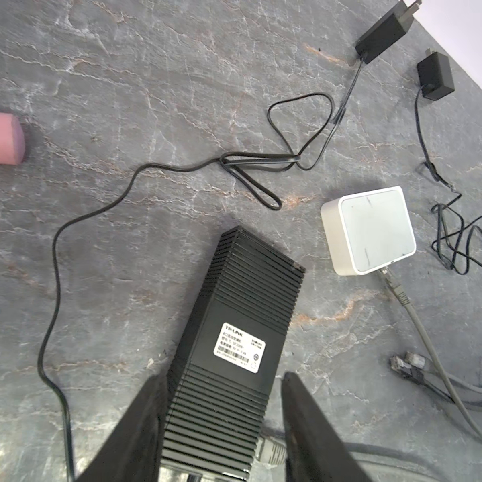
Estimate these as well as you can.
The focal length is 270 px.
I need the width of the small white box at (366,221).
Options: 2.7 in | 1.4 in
2.7 in

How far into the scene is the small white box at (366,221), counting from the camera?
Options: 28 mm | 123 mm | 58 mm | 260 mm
260 mm

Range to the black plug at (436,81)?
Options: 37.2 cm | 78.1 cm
37.2 cm

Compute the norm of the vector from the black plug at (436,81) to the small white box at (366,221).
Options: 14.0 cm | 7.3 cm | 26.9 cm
26.9 cm

